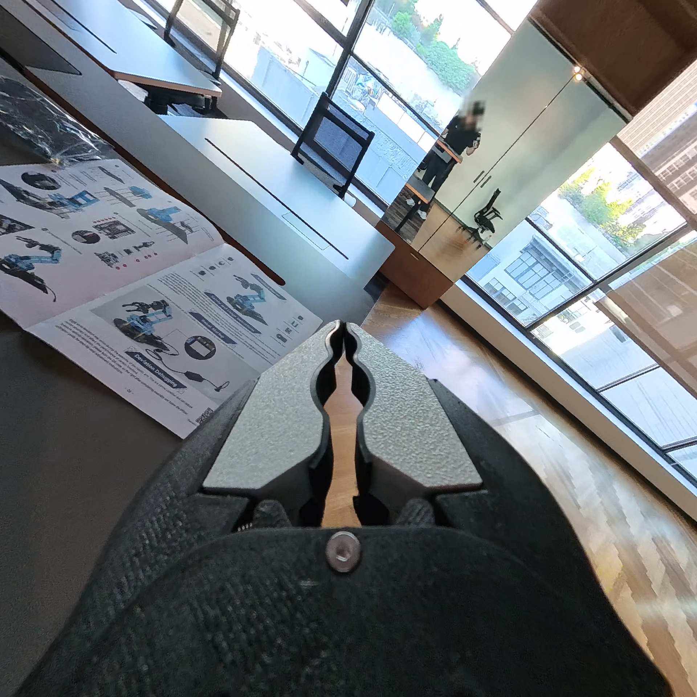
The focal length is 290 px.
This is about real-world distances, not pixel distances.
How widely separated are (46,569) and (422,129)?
3.649m

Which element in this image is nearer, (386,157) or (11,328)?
(11,328)

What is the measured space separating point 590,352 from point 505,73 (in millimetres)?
2991

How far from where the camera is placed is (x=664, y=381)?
10.870ft

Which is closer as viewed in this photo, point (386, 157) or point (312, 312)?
point (312, 312)

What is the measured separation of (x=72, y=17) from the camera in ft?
4.482

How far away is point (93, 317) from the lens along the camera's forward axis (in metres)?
0.308

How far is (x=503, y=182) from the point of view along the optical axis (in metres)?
2.319

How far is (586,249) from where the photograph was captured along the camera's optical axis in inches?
114.05

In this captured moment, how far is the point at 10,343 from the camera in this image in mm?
261

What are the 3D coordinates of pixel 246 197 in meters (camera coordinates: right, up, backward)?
(-0.213, 0.316, -0.613)

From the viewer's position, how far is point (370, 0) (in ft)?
8.119

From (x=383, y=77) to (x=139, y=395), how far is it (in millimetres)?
3616

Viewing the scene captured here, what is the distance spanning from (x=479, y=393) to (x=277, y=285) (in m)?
2.741

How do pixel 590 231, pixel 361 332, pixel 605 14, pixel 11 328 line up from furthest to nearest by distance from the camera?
pixel 590 231 > pixel 605 14 > pixel 11 328 > pixel 361 332

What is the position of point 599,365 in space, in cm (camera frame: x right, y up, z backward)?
(299.3, -20.6, -348.6)

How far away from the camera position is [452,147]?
2321 millimetres

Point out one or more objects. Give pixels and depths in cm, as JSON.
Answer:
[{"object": "wooden herringbone floor", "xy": [581, 486], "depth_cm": 285.3}]
